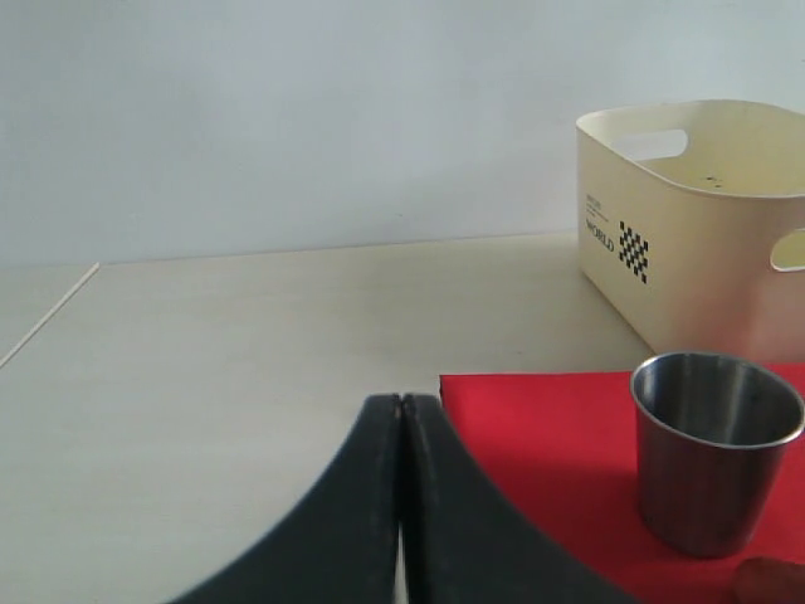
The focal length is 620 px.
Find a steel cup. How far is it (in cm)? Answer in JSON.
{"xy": [716, 446], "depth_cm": 27.5}
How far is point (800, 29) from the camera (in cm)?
58.2
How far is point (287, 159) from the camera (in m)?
0.64
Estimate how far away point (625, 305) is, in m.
0.50
